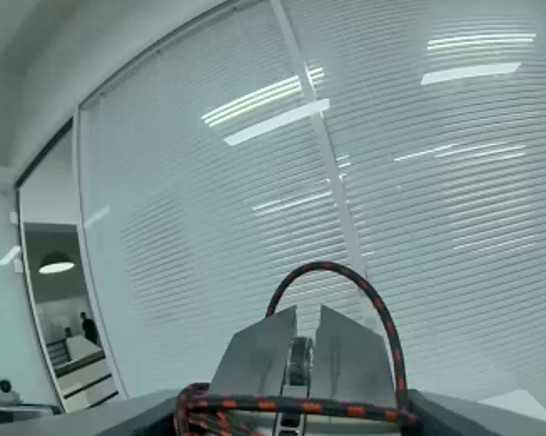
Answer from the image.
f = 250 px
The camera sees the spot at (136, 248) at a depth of 0.968m.
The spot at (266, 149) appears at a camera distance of 0.828m.
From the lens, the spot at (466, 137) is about 0.621m away.
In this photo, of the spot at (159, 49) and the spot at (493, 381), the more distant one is the spot at (159, 49).
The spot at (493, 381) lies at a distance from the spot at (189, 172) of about 1.244m.
